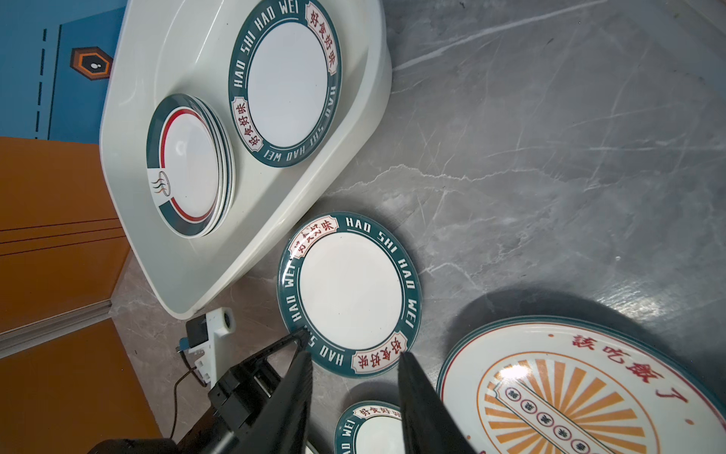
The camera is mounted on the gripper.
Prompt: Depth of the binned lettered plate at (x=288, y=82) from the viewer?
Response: 30.8 centimetres

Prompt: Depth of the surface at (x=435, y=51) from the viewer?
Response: 23.5 centimetres

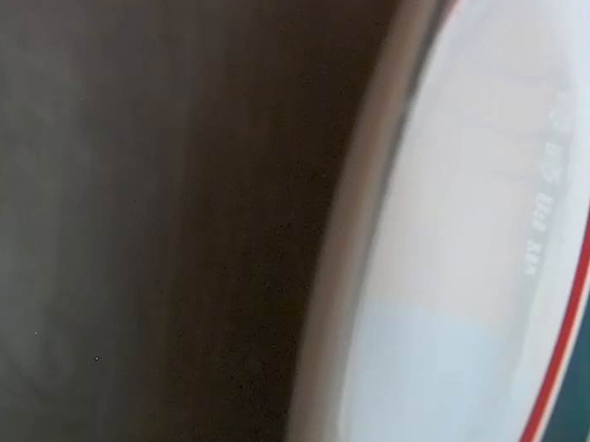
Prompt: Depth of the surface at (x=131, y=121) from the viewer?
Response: 6.3 centimetres

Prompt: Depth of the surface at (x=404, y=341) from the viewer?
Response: 11.3 centimetres

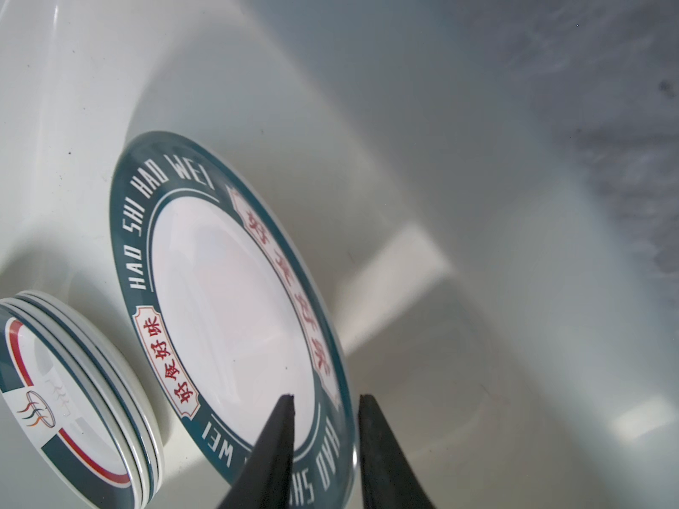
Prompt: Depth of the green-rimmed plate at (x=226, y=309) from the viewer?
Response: 15.1 centimetres

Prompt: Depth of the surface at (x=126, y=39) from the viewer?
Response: 12.3 centimetres

